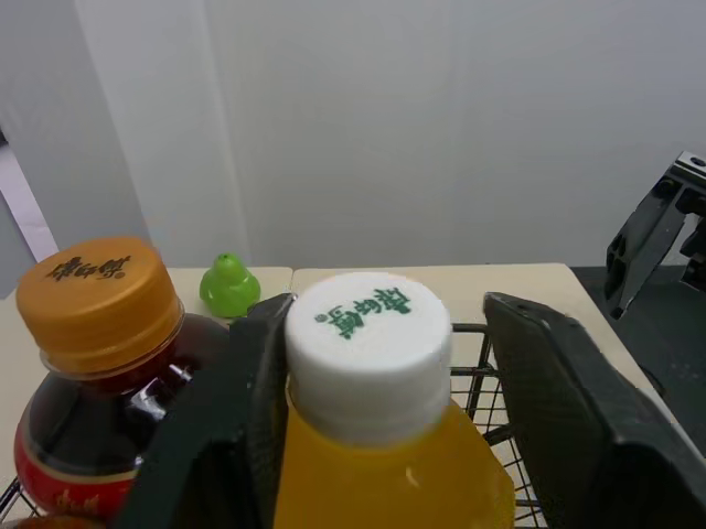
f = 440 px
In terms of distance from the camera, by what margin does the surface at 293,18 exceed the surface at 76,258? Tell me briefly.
73.5 cm farther.

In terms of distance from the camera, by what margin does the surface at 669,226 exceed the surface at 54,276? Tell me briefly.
9.4 cm farther.

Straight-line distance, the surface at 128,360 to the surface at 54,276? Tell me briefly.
Somewhere around 2.4 cm.

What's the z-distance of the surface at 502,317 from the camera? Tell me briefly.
Somewhere near 9.2 cm.

